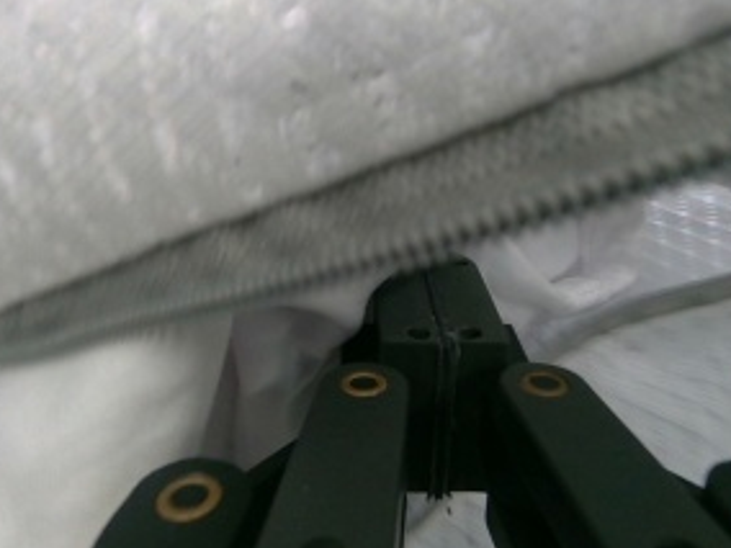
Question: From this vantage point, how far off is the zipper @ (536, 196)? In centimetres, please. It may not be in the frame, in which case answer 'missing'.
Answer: 7.0 centimeters.

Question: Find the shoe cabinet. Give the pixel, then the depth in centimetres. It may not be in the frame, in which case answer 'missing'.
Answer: missing

